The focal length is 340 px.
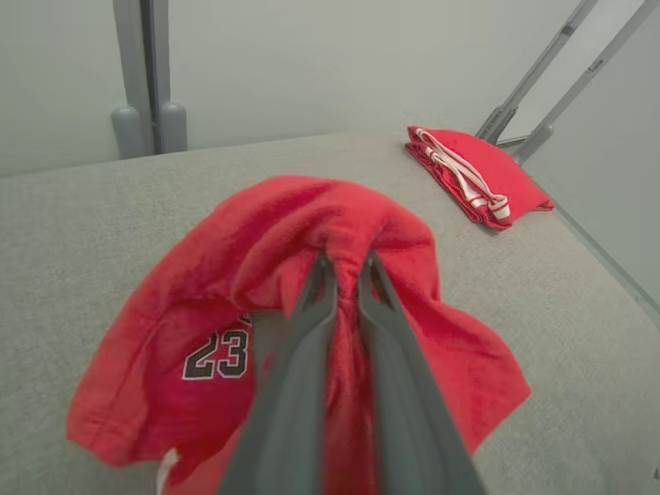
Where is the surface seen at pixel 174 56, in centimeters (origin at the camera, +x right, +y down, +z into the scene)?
(-23.0, -28.4, 50.0)

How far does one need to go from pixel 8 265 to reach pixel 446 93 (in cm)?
92.2

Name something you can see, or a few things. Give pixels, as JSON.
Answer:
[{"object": "cloth", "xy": [301, 212]}]

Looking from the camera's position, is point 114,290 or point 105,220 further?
point 105,220

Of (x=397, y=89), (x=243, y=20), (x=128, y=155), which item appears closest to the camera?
(x=243, y=20)

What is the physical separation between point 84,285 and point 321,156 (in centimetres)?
25.4

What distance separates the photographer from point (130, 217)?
0.270 meters

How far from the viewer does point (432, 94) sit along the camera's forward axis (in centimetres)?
83.7

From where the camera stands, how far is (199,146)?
652mm

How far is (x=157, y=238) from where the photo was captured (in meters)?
0.262

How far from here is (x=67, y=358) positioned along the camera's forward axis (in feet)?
0.657

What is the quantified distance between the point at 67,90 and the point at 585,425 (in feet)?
2.373

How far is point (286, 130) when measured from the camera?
2.354ft

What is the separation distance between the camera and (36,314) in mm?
210

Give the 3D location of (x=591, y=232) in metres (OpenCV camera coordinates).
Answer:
(0.764, -0.042, 0.912)

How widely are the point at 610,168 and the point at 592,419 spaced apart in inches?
33.52

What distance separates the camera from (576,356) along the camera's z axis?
32.5cm

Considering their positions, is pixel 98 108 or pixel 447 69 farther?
pixel 447 69
